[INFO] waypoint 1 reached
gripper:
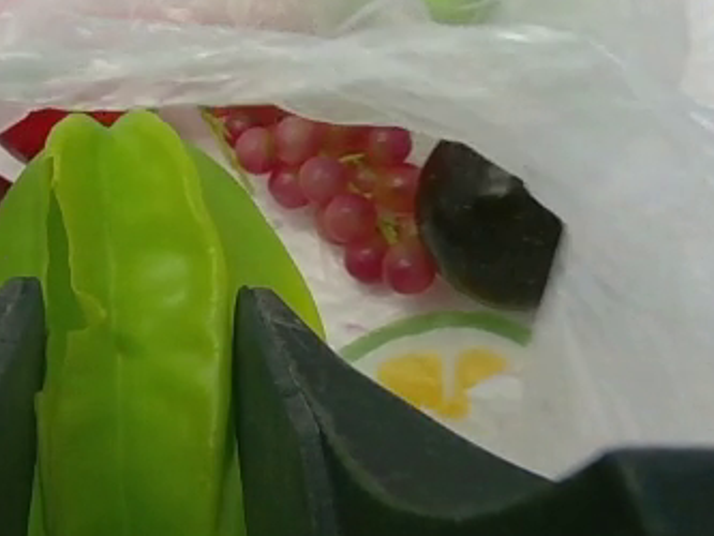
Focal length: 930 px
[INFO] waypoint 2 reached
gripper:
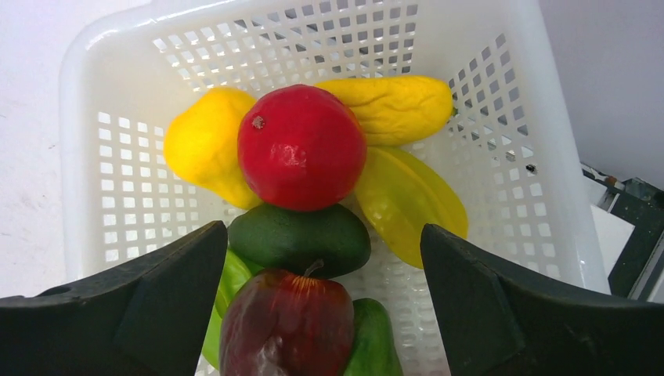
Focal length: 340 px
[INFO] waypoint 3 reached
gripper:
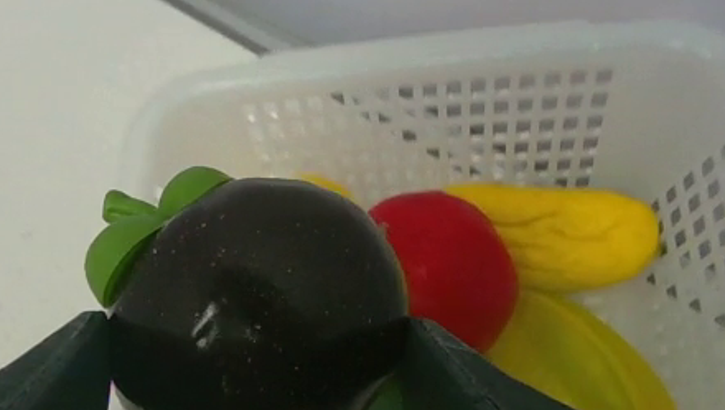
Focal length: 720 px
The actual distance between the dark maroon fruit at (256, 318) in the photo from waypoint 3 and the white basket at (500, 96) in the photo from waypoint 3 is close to 23.3 cm.
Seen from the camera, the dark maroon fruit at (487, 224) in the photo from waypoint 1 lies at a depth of 28.6 cm.
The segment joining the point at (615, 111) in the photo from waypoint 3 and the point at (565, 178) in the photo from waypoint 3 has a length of 4.7 cm.
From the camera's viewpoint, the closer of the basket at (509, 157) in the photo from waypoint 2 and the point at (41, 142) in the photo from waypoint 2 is the basket at (509, 157) in the photo from waypoint 2.
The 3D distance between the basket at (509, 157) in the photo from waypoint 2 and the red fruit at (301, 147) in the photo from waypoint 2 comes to 12.0 cm.
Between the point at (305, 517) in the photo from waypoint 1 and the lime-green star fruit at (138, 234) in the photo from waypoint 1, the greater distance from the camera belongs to the lime-green star fruit at (138, 234) in the photo from waypoint 1.
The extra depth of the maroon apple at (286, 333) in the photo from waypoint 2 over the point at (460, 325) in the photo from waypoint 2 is 6.0 cm.
